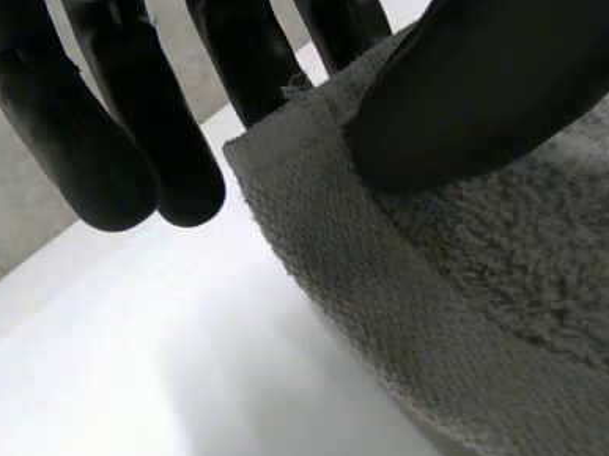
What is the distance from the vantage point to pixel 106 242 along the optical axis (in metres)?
0.46

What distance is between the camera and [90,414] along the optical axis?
0.27 m

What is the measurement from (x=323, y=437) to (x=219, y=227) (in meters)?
0.19

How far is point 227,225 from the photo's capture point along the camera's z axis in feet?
1.16

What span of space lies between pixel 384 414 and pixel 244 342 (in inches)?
3.32

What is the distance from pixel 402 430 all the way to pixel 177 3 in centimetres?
49.2

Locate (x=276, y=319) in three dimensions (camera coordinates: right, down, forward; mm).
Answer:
(-12, 37, 249)

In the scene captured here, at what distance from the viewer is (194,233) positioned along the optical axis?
14.75 inches

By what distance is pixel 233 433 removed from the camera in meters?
0.21

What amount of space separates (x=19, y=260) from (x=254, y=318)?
0.40 m

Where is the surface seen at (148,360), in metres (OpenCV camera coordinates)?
(-0.071, 0.061, 0.281)

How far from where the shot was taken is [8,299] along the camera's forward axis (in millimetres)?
501

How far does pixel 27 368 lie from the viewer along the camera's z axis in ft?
1.18

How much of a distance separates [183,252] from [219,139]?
0.19 metres

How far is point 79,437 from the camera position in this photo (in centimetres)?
26.4

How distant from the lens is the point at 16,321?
0.44 meters

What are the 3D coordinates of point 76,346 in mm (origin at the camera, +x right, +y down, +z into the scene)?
(-128, 67, 342)

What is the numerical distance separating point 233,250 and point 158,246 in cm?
9.1
